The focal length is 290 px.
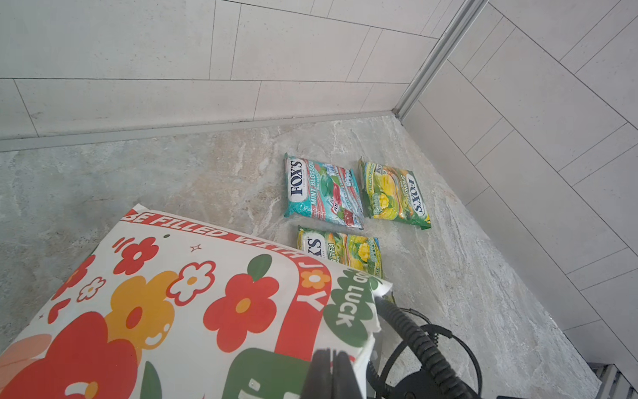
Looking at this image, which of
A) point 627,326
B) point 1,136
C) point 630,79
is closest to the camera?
point 1,136

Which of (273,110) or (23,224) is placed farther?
(273,110)

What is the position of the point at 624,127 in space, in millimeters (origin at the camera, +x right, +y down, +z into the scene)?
(556, -122, 507)

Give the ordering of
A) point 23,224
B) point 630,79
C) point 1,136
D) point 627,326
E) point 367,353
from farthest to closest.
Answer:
point 627,326 > point 630,79 > point 1,136 > point 23,224 > point 367,353

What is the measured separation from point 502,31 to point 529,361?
0.63 metres

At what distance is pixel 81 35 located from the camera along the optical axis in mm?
356

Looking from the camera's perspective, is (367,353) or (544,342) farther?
(544,342)

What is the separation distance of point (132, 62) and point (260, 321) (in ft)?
1.40

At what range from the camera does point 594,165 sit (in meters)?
0.55

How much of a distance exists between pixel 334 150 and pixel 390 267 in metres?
0.26

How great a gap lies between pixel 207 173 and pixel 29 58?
0.23 m

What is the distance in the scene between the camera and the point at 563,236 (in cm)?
61.1

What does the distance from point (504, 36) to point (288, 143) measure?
20.68 inches

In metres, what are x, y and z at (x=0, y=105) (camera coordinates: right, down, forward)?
(-0.397, -0.111, 0.370)

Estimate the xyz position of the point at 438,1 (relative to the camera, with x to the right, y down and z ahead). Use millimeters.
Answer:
(256, -396, 607)

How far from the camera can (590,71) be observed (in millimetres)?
527

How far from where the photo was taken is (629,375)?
57.1 cm

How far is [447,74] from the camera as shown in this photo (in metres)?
0.73

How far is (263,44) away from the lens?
19.17 inches

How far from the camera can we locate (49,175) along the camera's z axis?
1.246ft

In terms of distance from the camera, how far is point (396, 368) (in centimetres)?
41.3

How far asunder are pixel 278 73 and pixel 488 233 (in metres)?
0.63

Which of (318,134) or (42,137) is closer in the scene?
(42,137)
